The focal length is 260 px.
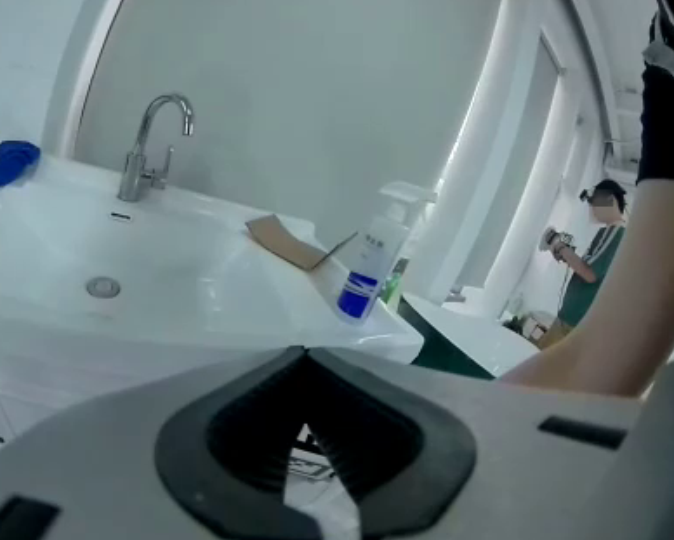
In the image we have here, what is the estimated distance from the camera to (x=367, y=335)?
0.399 meters

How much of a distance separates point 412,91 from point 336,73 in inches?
15.09

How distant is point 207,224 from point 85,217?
0.886 ft

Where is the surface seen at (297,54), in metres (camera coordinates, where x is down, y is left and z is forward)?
(-0.696, 0.112, 0.665)

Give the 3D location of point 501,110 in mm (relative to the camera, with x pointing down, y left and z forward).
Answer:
(-756, -851, 1061)

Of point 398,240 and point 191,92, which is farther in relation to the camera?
point 191,92

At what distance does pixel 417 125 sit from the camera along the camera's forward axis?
1.043 m

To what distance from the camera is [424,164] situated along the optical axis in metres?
1.171

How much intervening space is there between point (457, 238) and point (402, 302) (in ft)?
1.711

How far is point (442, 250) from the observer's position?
130.4 cm

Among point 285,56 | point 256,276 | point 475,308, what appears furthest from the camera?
point 475,308

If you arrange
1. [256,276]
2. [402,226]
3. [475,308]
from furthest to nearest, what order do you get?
[475,308]
[256,276]
[402,226]

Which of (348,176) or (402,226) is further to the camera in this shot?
(348,176)

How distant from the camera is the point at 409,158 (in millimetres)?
1105

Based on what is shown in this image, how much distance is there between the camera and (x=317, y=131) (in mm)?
837

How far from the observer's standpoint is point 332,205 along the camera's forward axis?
102.7 centimetres

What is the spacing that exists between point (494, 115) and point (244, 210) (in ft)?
4.250

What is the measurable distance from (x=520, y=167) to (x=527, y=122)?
0.324 metres

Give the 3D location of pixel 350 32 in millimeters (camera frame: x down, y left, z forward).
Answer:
(-833, -72, 697)

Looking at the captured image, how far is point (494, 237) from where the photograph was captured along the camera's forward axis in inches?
71.84

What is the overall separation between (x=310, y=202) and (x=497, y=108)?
107.9 cm

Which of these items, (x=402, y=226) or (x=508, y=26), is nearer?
(x=402, y=226)

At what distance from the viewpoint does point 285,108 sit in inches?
29.21
